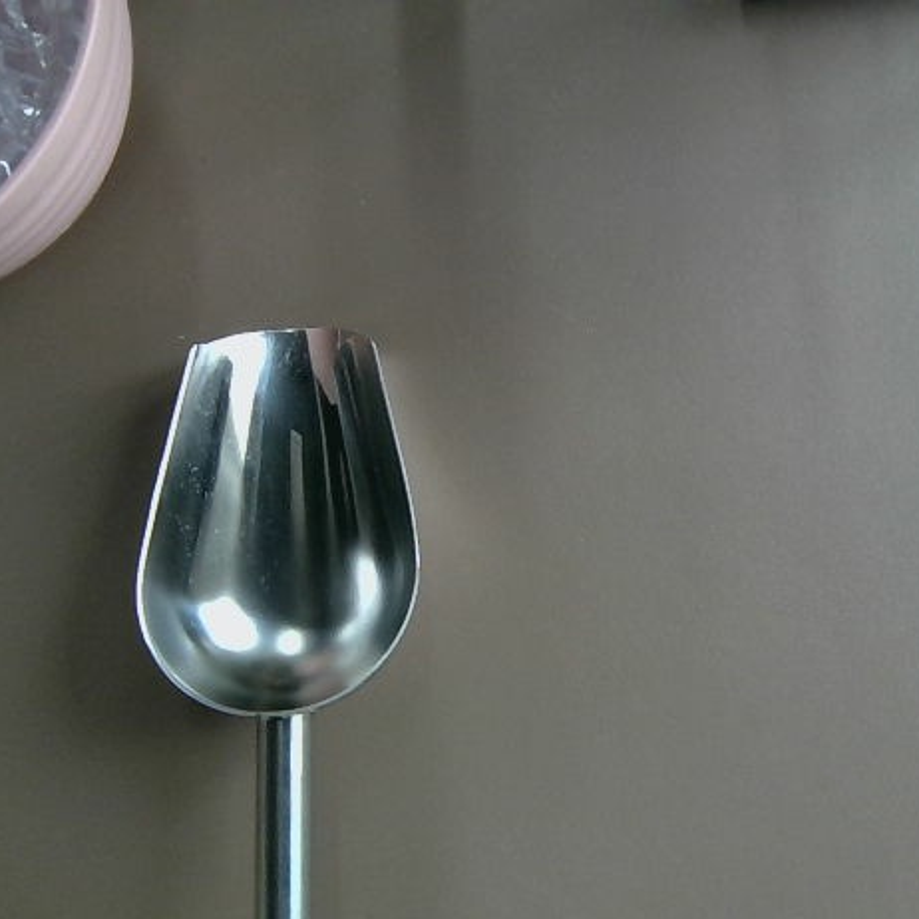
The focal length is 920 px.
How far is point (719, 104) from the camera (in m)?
0.374
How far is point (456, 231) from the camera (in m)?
0.370
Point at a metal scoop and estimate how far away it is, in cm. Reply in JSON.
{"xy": [279, 561], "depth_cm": 34.1}
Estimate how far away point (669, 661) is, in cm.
35.7
